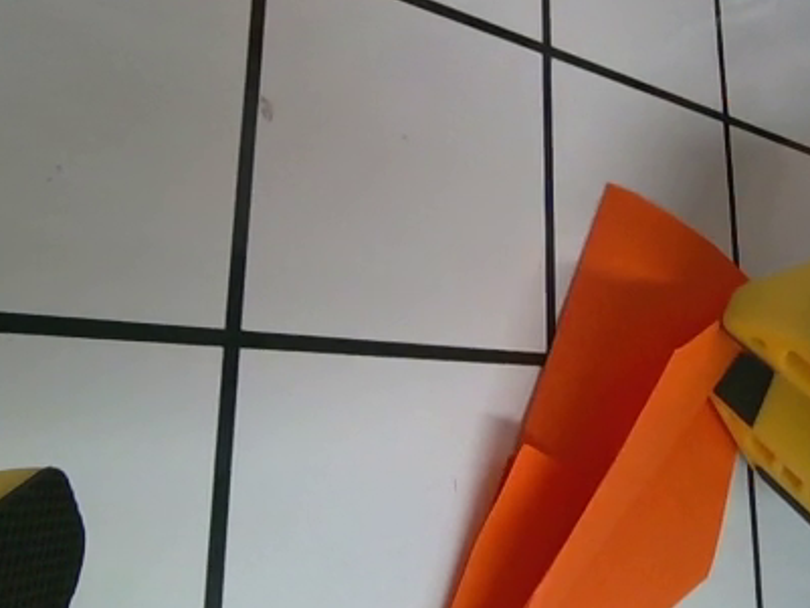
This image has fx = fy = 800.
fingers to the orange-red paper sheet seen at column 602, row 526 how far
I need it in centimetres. It measures 15.6 centimetres.
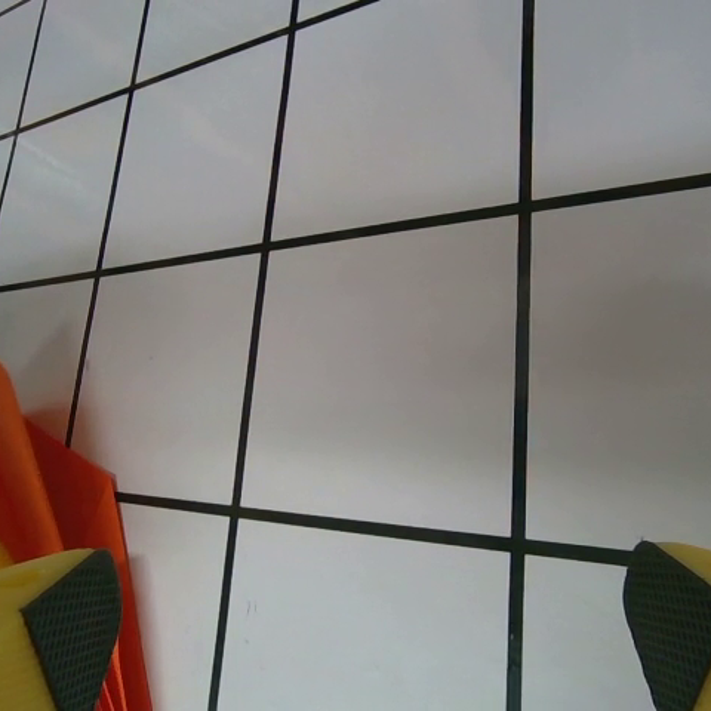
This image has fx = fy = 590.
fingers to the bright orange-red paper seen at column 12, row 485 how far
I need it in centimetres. It measures 23.7 centimetres.
